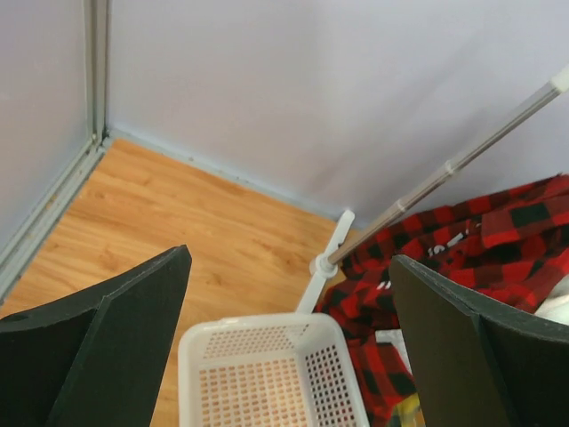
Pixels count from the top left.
Query: Work out how far the spot at x=509, y=55 is from the camera's viewpoint. Tell me briefly.
Result: The depth is 536 mm.
Query: Kindly provide the distance between the spot at x=420, y=60 and the spot at x=509, y=55. Tell me briefly.
Result: Looks like 133 mm.
Query: In this picture, how far from the camera is the spot at x=93, y=230? Tell me briefly.
Result: Roughly 606 mm.
Query: Let me know the depth of the spot at x=339, y=321. Tell me briefly.
Result: Somewhere near 629 mm.
Query: What's the depth of the spot at x=539, y=161 in this frame? Tell me briefly.
Result: 678 mm or so.
Query: Find the distance between the spot at x=164, y=36 and the camera. Tell me briefly.
Result: About 585 mm from the camera.
Query: Distance, the spot at x=472, y=61 to the spot at x=339, y=321? Tell me briefly.
Result: Looks like 489 mm.
